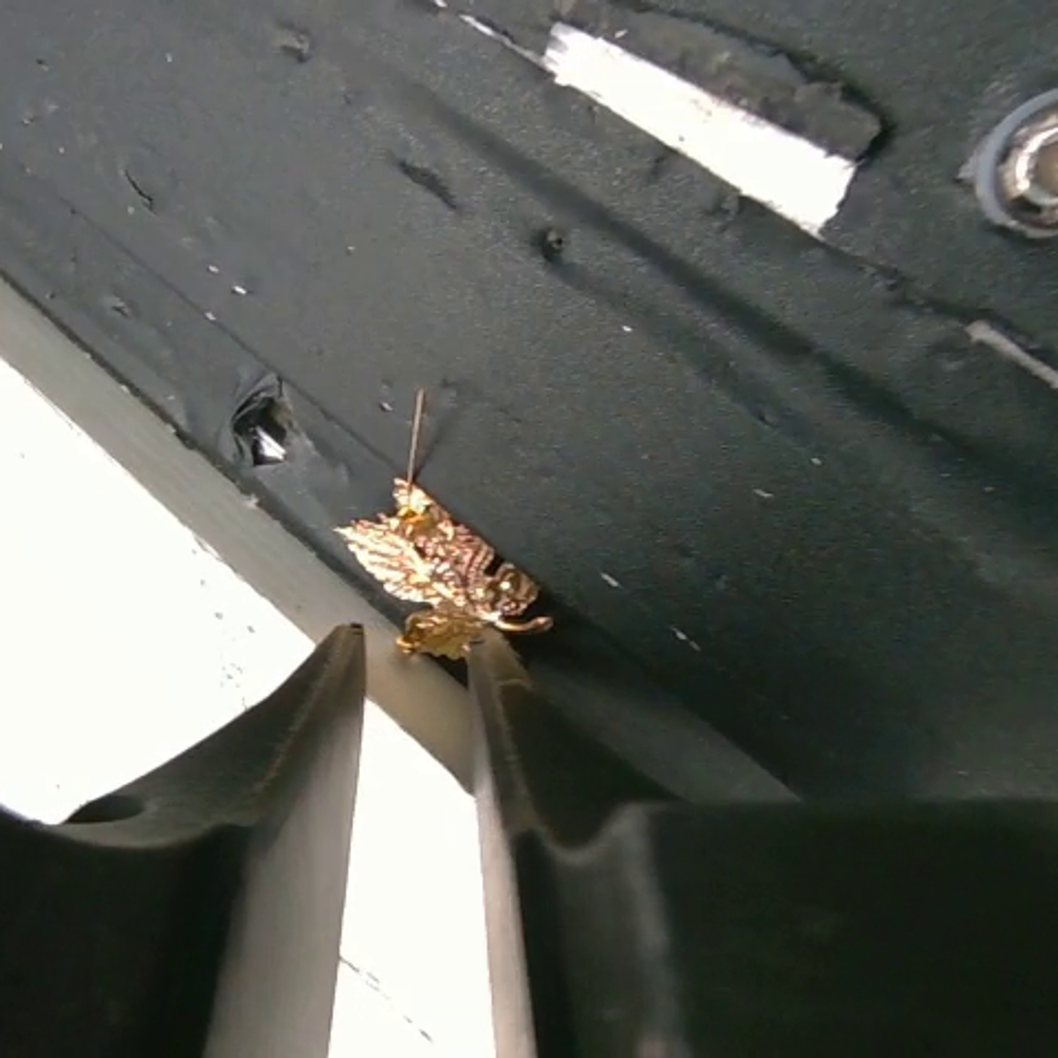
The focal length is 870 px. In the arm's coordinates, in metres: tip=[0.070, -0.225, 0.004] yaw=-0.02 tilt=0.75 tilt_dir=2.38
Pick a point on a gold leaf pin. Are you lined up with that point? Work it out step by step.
Gold leaf pin: pixel (419, 552)
Where the gripper would land if lowered vertically: (427, 640)
Error right in the picture ≈ 0.001 m
Error up in the picture ≈ 0.018 m
Picture right, in the arm's axes = (cos(yaw), sin(yaw)) = (cos(-0.02), sin(-0.02)) = (1.000, -0.020)
Picture up, in the arm's axes = (-sin(yaw), cos(yaw)) = (0.020, 1.000)
Move = error right × picture right + error up × picture up = 0.001 × (1.000, -0.020) + 0.018 × (0.020, 1.000) = (0.001, 0.018) m
Target = tip + move = (0.070, -0.225) + (0.001, 0.018) = (0.071, -0.207) m
Length of the move = √(0.001² + 0.018²) = 0.018 m
Lined up (within 0.02 m)? 0.018 < 0.02, so yes
